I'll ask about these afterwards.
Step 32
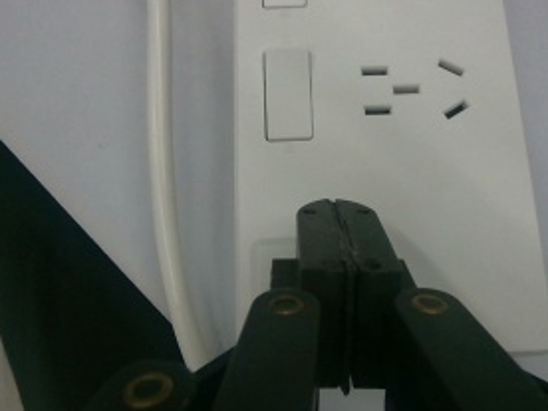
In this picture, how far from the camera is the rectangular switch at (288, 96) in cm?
13.0 centimeters
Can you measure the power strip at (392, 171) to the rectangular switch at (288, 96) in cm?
3.8 centimeters
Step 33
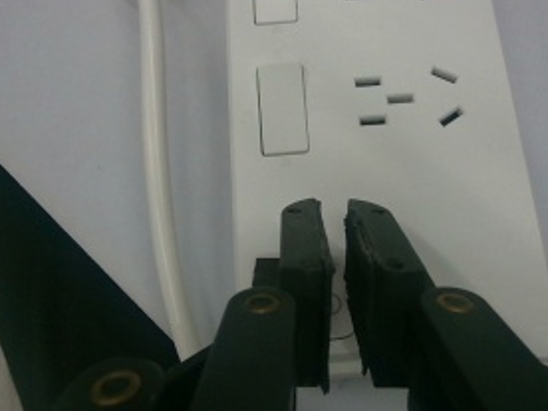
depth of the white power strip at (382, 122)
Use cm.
12.7 centimeters
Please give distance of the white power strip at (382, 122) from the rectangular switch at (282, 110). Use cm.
3.0 centimeters
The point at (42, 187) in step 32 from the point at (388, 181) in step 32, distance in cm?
11.8 centimeters
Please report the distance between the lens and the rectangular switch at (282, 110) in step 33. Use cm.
13.0 centimeters
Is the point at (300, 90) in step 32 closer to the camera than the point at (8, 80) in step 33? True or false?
true
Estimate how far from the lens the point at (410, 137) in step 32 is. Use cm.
12.5 centimeters
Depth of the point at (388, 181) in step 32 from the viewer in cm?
12.2 centimeters
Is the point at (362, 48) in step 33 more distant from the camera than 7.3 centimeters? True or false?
true
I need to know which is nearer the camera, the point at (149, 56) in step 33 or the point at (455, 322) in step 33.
the point at (455, 322) in step 33
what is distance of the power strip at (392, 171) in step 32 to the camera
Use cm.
12.3 centimeters
